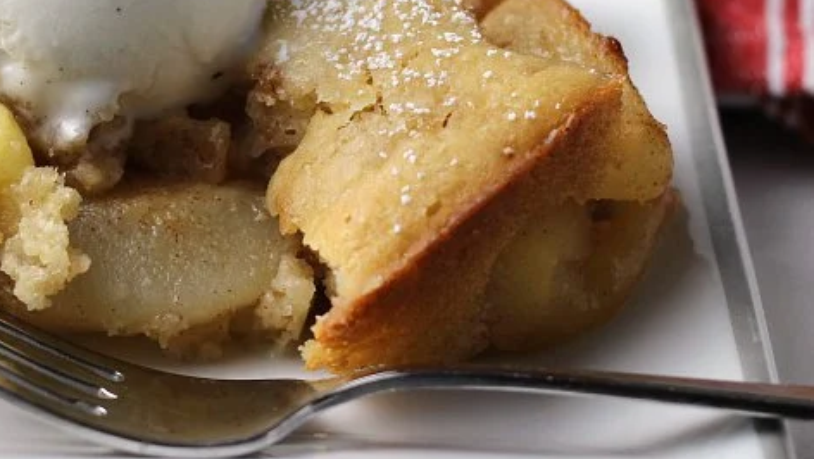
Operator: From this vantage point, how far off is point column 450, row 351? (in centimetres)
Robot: About 35.3 centimetres.
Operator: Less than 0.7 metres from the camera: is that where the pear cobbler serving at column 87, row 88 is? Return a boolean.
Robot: True
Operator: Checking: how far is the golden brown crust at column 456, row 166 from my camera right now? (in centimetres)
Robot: About 35.3 centimetres.
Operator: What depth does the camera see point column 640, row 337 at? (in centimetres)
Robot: About 35.9 centimetres.
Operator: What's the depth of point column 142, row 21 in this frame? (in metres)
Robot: About 0.374 metres.
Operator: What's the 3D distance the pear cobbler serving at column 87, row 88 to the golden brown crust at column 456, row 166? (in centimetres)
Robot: About 5.1 centimetres.
